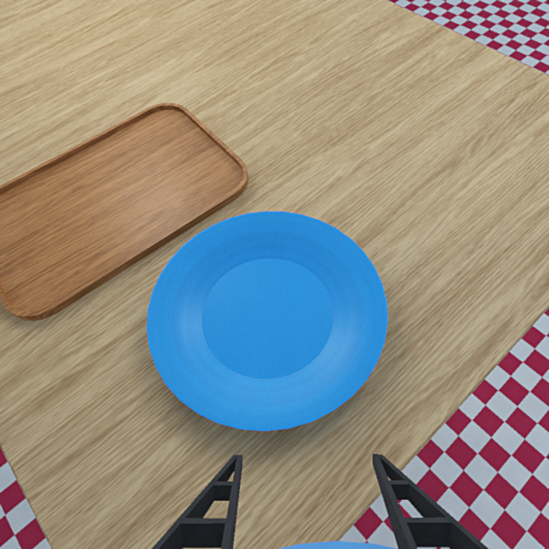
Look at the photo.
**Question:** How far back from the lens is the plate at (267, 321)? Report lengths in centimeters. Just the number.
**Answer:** 39.4

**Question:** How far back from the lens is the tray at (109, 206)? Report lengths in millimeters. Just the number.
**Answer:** 478

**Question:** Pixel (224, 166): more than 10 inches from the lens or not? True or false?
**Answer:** True

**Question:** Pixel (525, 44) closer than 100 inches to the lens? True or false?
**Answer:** True

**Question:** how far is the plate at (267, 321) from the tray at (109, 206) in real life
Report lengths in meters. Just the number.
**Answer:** 0.229

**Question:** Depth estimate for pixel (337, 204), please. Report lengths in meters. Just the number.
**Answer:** 0.463

